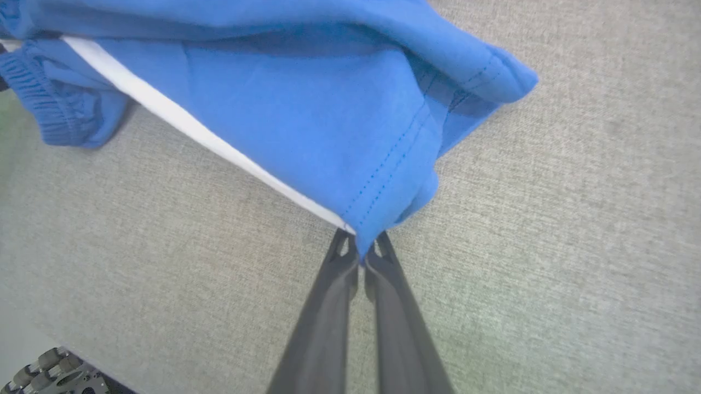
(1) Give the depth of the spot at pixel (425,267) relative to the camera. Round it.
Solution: about 12 centimetres
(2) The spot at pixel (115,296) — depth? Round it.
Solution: about 14 centimetres
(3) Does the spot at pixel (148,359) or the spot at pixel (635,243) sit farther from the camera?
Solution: the spot at pixel (148,359)
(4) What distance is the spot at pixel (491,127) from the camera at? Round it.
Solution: about 12 centimetres
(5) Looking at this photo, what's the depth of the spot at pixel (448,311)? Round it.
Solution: about 11 centimetres
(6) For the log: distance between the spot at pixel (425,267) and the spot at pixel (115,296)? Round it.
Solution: about 16 centimetres
